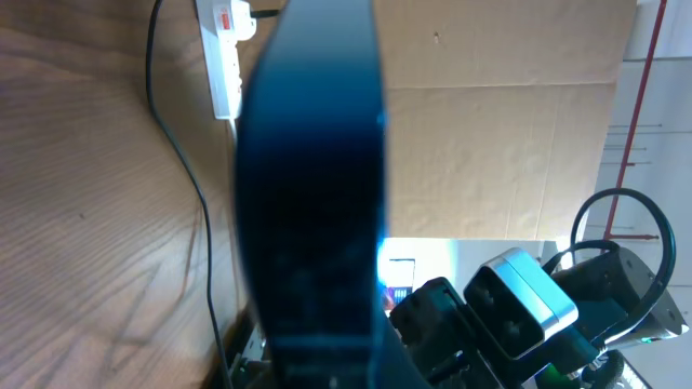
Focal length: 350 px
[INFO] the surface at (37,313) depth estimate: 22.6 cm
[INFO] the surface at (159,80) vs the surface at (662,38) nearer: The surface at (159,80)
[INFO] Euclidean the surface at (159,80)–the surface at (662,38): 364.3 cm
